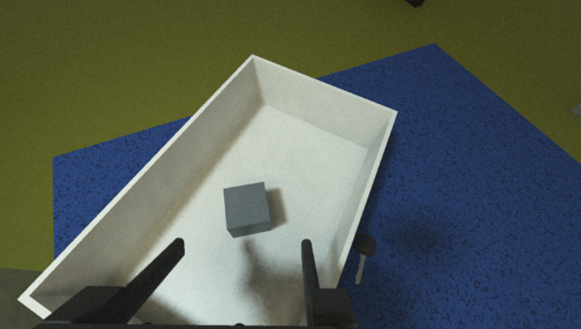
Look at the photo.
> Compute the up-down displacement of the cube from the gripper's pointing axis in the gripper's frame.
0.4 centimeters up
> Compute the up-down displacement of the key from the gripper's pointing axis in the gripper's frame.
5.6 centimeters down
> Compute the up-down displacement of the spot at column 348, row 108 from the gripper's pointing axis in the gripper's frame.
11.6 centimeters up
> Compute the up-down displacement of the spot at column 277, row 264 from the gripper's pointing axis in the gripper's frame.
6.3 centimeters down
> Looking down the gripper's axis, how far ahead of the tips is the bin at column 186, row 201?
11.5 centimeters
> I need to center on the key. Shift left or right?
right
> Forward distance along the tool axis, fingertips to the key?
9.1 centimeters
